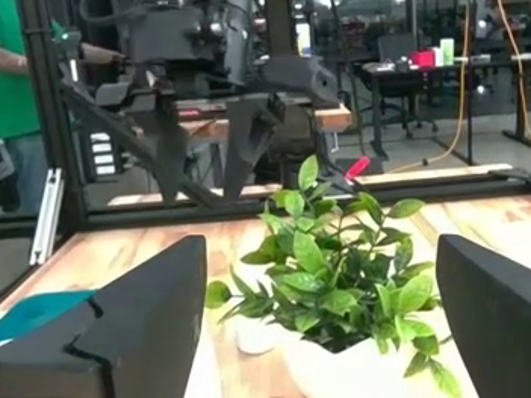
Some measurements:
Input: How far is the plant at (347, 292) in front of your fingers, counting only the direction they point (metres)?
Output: 0.165 metres
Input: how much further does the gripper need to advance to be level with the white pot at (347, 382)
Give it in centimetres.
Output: 15.7 centimetres
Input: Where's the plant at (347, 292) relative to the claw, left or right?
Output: right
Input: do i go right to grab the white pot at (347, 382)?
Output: yes
